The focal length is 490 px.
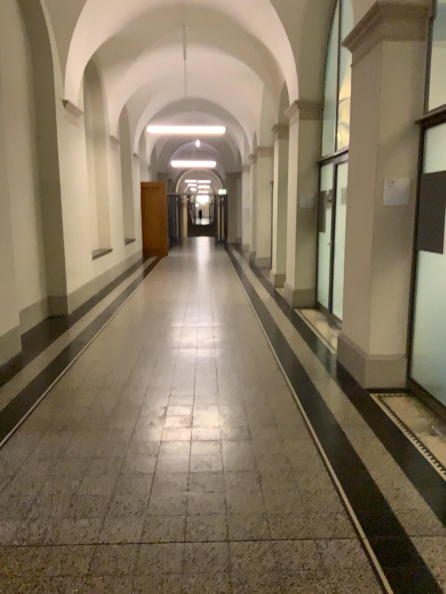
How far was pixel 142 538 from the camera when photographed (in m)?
2.30

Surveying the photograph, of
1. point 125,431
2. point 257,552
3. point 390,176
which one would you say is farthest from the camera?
point 390,176

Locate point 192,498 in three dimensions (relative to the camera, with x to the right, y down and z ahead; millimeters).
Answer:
(-164, 1071, 2600)

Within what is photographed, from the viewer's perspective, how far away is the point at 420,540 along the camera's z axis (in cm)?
228

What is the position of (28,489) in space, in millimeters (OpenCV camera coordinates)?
(-1070, 1062, 2701)

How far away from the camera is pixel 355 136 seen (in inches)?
162

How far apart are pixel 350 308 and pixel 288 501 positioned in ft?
7.18

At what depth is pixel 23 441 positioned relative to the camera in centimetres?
326

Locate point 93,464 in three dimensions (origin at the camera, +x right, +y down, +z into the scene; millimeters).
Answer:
(-781, 1008, 2951)

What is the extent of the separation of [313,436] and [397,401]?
0.97 meters

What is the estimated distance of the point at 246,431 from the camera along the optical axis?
339cm

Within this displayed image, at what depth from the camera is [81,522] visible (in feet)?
7.93

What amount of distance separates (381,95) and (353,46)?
0.51 metres

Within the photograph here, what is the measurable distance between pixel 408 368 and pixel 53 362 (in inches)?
133

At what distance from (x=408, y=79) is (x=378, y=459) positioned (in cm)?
287

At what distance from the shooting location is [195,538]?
2.30 m

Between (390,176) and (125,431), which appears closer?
(125,431)

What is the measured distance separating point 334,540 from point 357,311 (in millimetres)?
2332

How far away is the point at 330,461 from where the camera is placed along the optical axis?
9.78 ft

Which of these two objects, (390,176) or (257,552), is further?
(390,176)

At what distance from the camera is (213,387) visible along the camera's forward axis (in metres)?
4.21

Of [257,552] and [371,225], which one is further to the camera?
[371,225]

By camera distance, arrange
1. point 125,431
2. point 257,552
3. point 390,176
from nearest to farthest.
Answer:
point 257,552 → point 125,431 → point 390,176
